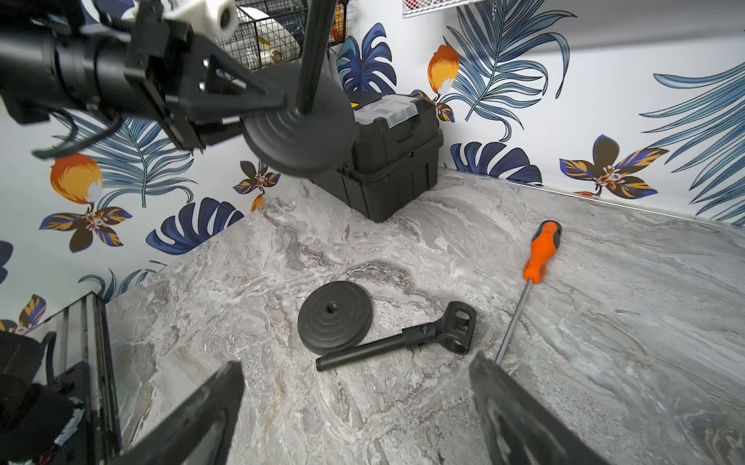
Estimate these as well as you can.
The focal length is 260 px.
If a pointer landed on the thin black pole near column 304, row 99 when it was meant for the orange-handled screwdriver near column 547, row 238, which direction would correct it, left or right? right
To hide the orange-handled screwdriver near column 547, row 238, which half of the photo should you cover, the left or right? right
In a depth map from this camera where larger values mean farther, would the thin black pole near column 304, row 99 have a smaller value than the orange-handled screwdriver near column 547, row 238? yes
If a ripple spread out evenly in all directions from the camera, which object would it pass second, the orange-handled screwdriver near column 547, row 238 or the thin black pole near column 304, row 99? the orange-handled screwdriver
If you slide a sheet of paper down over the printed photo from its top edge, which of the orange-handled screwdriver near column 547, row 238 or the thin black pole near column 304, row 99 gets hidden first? the thin black pole
